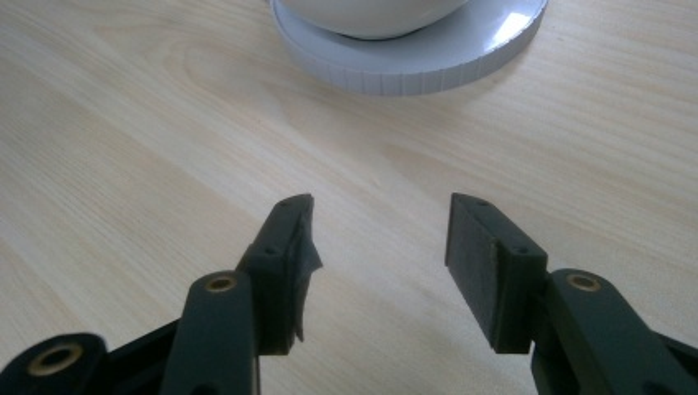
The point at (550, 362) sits 6.8 centimetres from the camera.
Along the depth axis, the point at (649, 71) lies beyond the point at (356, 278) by 2.8 centimetres.
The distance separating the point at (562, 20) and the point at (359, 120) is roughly 13.2 centimetres.
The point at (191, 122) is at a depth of 20.5 centimetres.
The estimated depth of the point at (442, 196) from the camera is 16.3 centimetres.
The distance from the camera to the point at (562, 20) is 20.3 centimetres.
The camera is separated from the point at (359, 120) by 18.9 centimetres.
